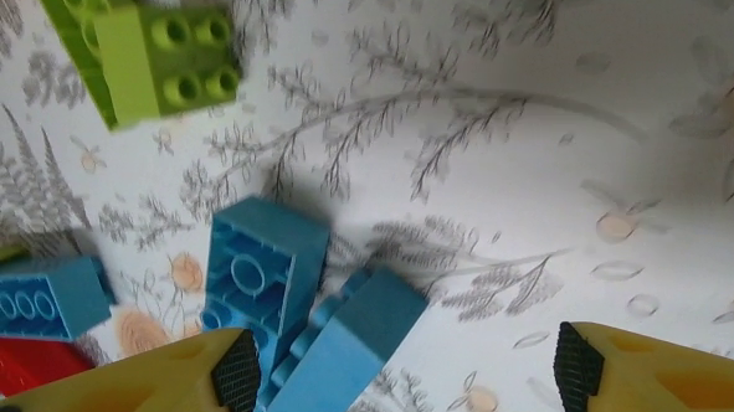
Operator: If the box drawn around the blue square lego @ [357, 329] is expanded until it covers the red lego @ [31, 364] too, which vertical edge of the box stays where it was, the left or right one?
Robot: right
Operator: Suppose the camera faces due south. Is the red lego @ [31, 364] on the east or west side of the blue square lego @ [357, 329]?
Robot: east
